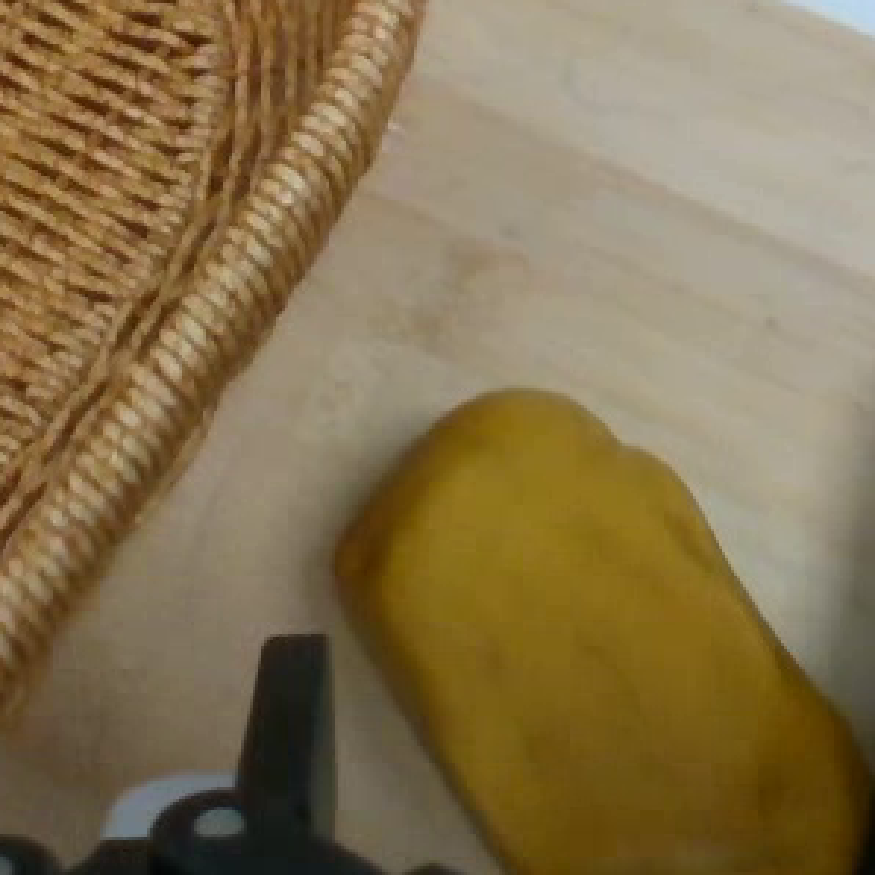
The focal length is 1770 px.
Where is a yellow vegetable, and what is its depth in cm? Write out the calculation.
Pixel: (667, 788)
Edge pixels: (461, 788), (747, 597)
Size in the image = √((747 - 461)² + (788 - 597)²) = 344 px
True size ≈ 4.7 cm
Depth = focal length · true size / size in the image = 1770 · 4.7 / 344 = 24.2 cm
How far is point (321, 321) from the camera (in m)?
0.314
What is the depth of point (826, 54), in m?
0.324
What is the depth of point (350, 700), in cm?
29.2
